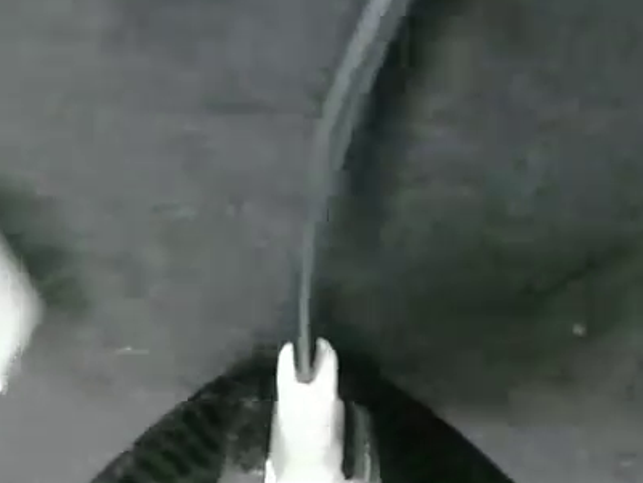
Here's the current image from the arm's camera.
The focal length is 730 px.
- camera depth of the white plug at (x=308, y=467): 4.7 inches.
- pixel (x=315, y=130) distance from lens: 3.2 inches.
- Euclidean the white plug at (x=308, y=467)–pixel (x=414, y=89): 2.8 inches.
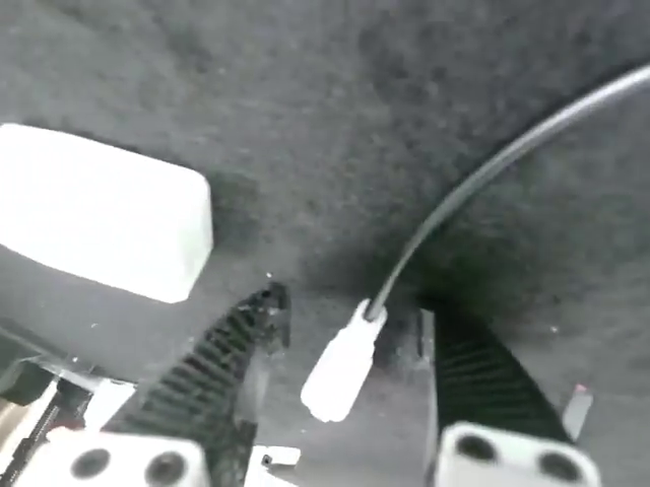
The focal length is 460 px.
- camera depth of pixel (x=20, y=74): 3.5 inches.
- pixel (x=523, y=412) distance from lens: 3.4 inches.
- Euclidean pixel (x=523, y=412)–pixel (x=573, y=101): 2.2 inches.
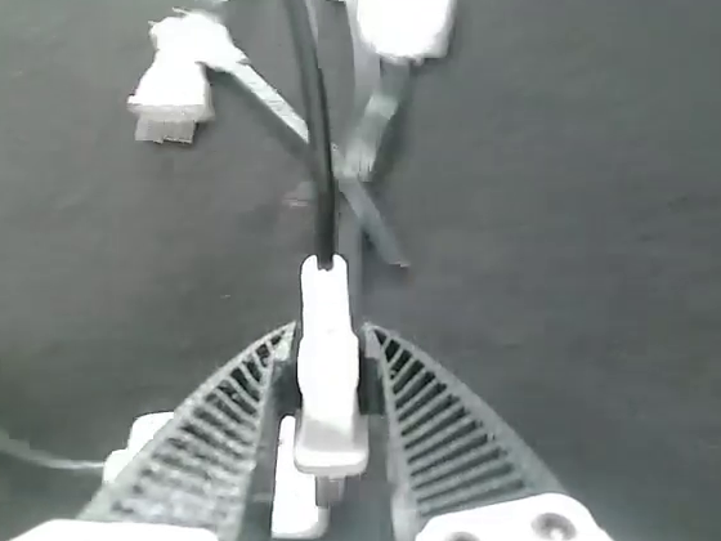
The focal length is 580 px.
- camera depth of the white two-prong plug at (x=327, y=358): 4.7 inches.
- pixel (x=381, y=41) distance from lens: 9.7 inches.
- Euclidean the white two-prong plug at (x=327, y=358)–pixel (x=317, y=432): 0.6 inches.
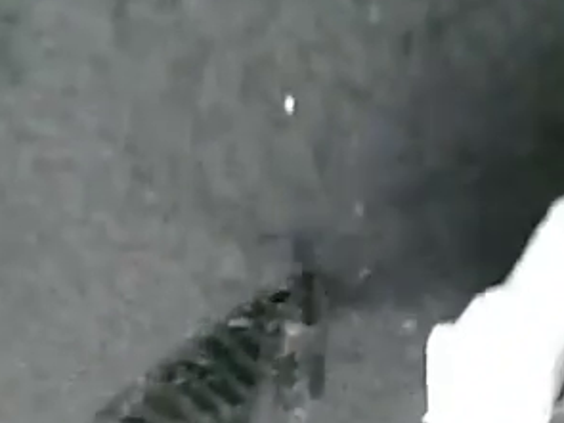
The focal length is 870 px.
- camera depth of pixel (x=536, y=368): 4.2 inches.
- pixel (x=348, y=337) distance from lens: 5.3 inches.
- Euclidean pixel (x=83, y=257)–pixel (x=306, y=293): 1.3 inches.
